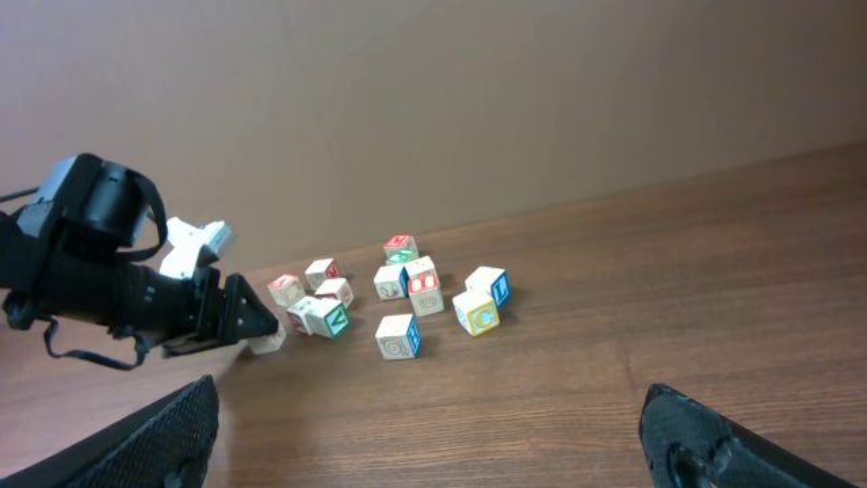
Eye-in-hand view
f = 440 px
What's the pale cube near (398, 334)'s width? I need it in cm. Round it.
roughly 4 cm
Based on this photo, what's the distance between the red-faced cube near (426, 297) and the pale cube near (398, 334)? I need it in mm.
roughly 67 mm
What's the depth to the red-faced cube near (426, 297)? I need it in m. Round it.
roughly 0.45 m
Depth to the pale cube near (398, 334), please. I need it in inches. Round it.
roughly 15 in
